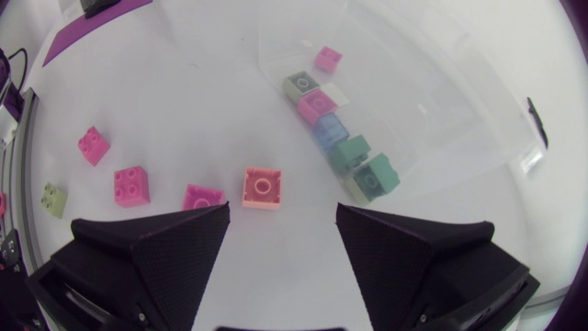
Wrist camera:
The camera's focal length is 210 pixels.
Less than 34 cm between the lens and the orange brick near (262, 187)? yes
